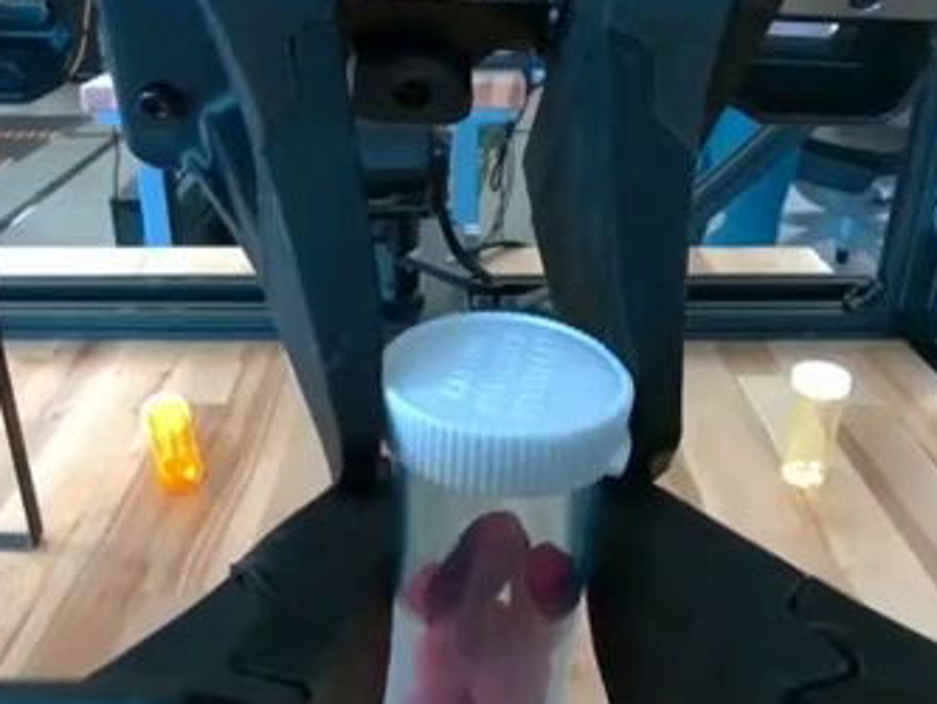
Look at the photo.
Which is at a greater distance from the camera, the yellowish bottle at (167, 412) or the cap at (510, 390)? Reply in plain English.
the yellowish bottle

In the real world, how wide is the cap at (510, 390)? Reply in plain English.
25 mm wide.

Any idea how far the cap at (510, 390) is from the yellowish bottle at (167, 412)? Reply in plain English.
About 440 mm.

